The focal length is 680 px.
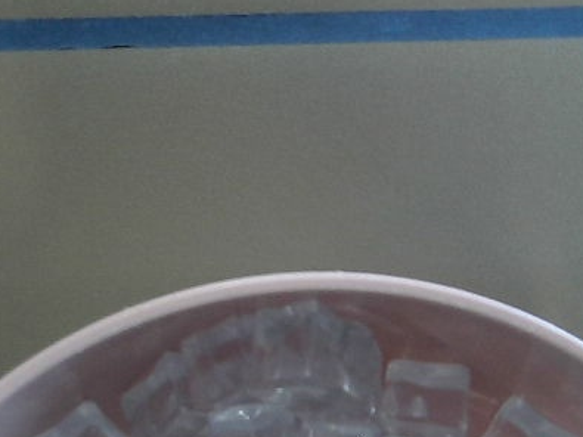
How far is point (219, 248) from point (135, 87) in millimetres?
59

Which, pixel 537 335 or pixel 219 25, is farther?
pixel 219 25

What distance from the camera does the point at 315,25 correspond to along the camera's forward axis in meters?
0.231

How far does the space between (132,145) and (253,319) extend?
86 millimetres

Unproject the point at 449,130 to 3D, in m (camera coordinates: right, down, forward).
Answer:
(0.053, -0.029, 0.235)

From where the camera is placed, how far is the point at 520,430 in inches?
7.09

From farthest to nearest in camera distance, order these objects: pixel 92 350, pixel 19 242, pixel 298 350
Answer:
pixel 19 242 > pixel 298 350 > pixel 92 350

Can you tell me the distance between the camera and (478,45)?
0.775 feet

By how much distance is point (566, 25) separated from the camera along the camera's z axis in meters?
0.240

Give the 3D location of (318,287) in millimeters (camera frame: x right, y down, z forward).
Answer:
(5, 13, 129)

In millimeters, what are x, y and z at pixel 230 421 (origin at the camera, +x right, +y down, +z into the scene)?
(-16, 53, 175)

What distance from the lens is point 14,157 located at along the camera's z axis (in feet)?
0.721

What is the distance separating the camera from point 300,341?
0.164 m

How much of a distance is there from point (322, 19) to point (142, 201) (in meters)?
0.084

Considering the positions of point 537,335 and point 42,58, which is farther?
point 42,58

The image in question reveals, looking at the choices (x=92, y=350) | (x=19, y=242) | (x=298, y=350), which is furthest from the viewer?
(x=19, y=242)

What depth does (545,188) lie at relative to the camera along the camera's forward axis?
9.36 inches

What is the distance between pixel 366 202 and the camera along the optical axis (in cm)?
23.1

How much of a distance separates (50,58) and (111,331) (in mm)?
129

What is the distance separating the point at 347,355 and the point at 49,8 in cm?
14.8

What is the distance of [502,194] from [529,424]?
3.32 inches

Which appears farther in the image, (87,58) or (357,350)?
(87,58)

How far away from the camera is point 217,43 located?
0.746 ft
